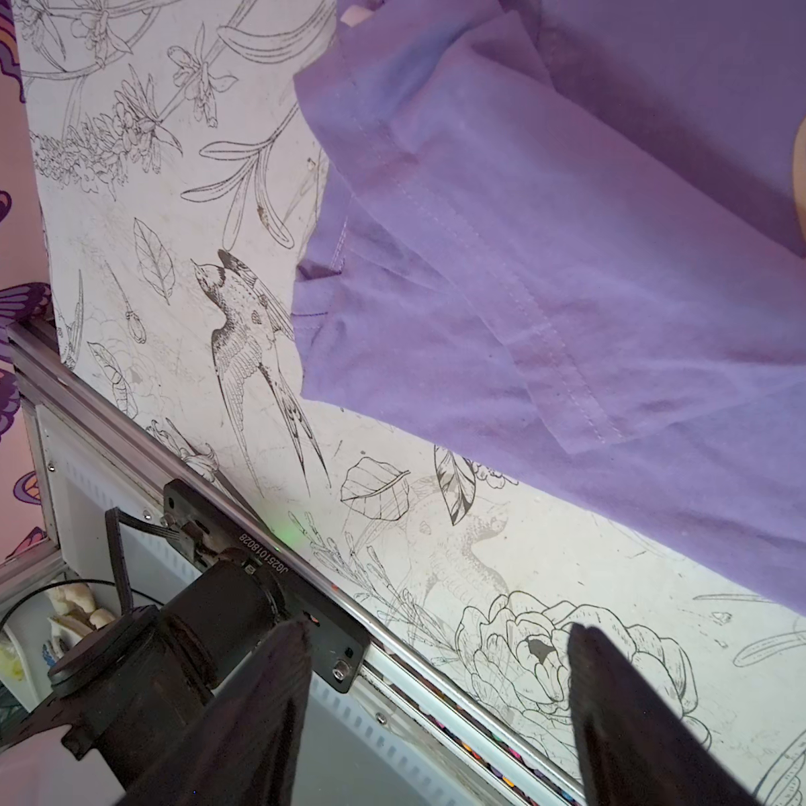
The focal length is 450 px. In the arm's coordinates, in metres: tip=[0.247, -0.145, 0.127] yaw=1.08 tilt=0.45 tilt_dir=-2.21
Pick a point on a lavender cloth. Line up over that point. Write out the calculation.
Lavender cloth: at (543, 309)
Where the gripper would land: (557, 417)
Offset right in the image ≈ -0.009 m
Offset up in the image ≈ 0.043 m
Image right, in the arm's axes = (cos(yaw), sin(yaw)) = (cos(1.08), sin(1.08)) = (0.471, 0.882)
Image up, in the arm's axes = (-sin(yaw), cos(yaw)) = (-0.882, 0.471)
Move = offset right × image right + offset up × image up = -0.009 × (0.471, 0.882) + 0.043 × (-0.882, 0.471) = (-0.042, 0.012) m
Goal = tip + move = (0.247, -0.145) + (-0.042, 0.012) = (0.205, -0.133) m
Distance to move = √((-0.042)² + 0.012²) = 0.044 m
Lined up before the move (within 0.02 m)? 0.044 ≥ 0.02, so no
